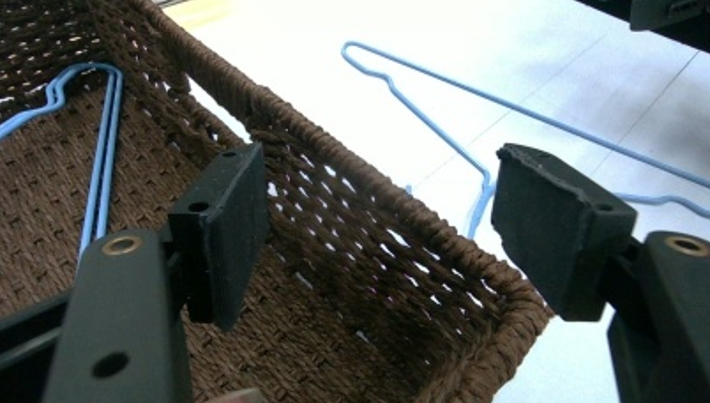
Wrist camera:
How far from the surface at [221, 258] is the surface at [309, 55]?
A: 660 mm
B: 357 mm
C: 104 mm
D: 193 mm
B: 357 mm
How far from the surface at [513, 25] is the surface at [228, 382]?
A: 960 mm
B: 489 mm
B: 489 mm
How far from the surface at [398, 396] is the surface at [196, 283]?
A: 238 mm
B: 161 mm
B: 161 mm
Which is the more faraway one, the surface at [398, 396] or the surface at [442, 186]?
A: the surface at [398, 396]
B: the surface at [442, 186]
B: the surface at [442, 186]
